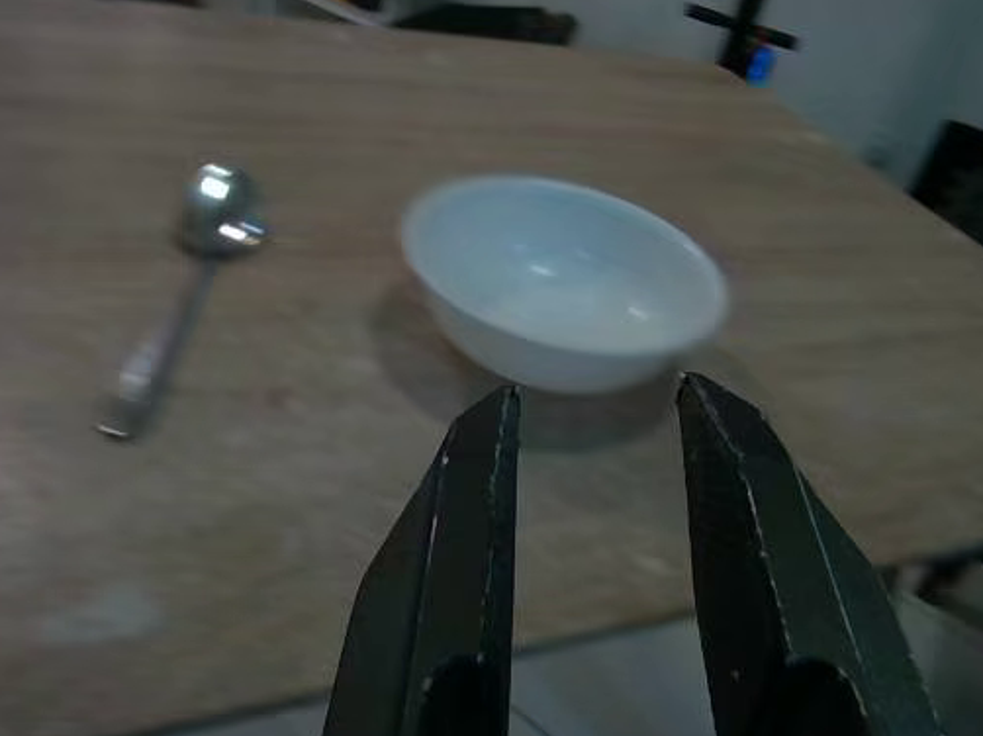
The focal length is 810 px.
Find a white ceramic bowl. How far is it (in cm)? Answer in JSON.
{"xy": [559, 286], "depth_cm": 39.9}
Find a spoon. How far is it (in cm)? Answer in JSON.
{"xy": [220, 228], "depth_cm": 37.4}
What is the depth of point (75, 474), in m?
0.251
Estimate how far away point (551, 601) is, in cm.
25.2
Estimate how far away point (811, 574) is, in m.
0.073
